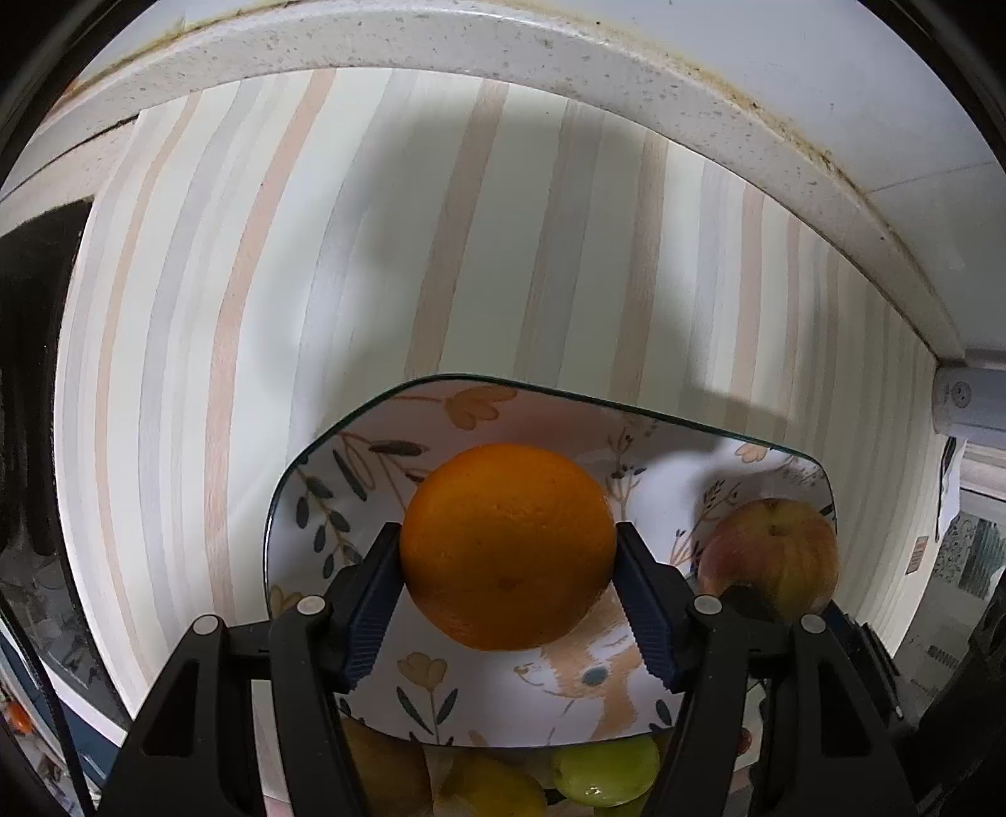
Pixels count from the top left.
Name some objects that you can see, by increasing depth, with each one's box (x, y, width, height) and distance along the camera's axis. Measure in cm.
1. red apple: [698, 498, 140, 124]; 10.9 cm
2. white patterned plate: [265, 375, 569, 372]; 14.6 cm

